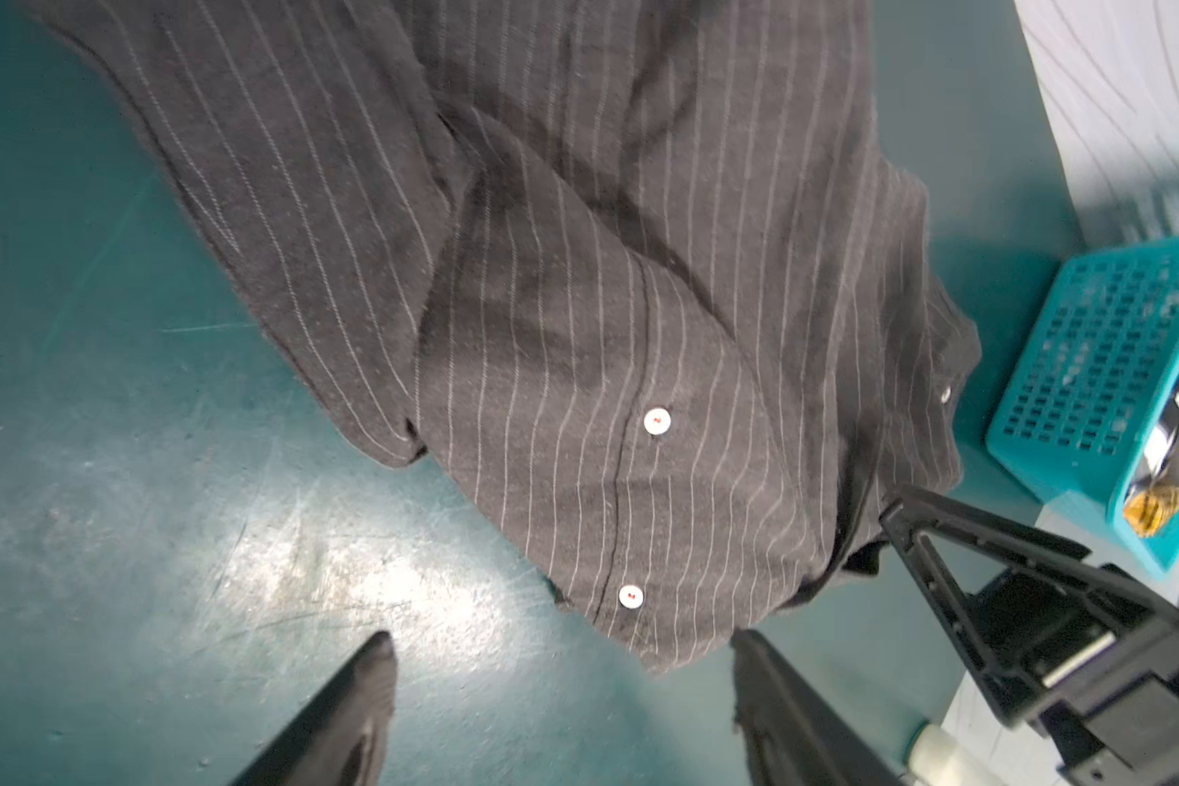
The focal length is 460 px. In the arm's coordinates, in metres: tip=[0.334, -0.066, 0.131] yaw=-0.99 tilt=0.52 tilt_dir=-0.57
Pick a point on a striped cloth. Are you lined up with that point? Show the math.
Striped cloth: at (545, 216)
Spot straight below the gripper: (425, 460)
Offset right in the image: about 0.041 m
Offset up in the image: about 0.092 m
Image right, in the arm's axes = (cos(yaw), sin(yaw)) = (cos(-0.99), sin(-0.99)) = (0.549, -0.836)
Image up, in the arm's axes = (-sin(yaw), cos(yaw)) = (0.836, 0.549)
Move = offset right * image right + offset up * image up = 0.041 * (0.549, -0.836) + 0.092 * (0.836, 0.549) = (0.099, 0.016) m
Goal = tip + move = (0.334, -0.066) + (0.099, 0.016) = (0.433, -0.050) m
Length of the move = sqrt(0.099^2 + 0.016^2) = 0.100 m
Lined up (within 0.02 m)? 0.100 >= 0.02, so no
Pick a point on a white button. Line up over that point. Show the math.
White button: at (655, 420)
Spot straight below the gripper: (425, 460)
Offset right in the image: about 0.081 m
Offset up in the image: about 0.020 m
Image right, in the arm's axes = (cos(yaw), sin(yaw)) = (cos(-0.99), sin(-0.99)) = (0.549, -0.836)
Image up, in the arm's axes = (-sin(yaw), cos(yaw)) = (0.836, 0.549)
Move = offset right * image right + offset up * image up = 0.081 * (0.549, -0.836) + 0.020 * (0.836, 0.549) = (0.061, -0.057) m
Goal = tip + move = (0.334, -0.066) + (0.061, -0.057) = (0.395, -0.123) m
Length of the move = sqrt(0.061^2 + (-0.057)^2) = 0.083 m
Already lined up (within 0.02 m)? 0.083 >= 0.02, so no
